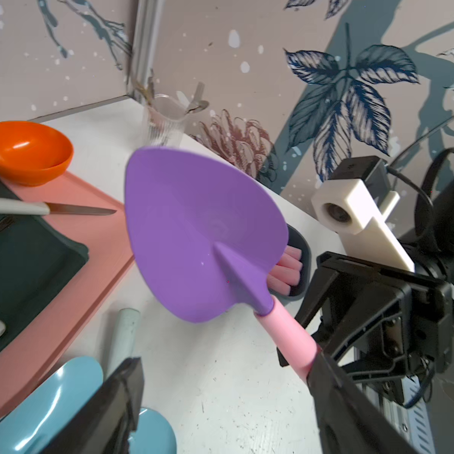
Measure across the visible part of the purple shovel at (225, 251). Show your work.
Physical span: about 7.4 cm
Edge pixels: (191, 321), (259, 185)
Span in pixels = sqrt((259 - 191)^2 + (321 - 185)^2) = 152 px
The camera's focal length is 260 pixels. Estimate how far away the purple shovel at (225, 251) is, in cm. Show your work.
Depth = focal length * physical span / span in pixels = 260 * 7.4 / 152 = 12.7 cm
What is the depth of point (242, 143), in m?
0.729
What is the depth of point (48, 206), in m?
0.376
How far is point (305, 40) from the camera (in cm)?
55.7
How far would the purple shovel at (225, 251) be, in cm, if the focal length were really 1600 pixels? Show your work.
Depth = focal length * physical span / span in pixels = 1600 * 7.4 / 152 = 77.9 cm
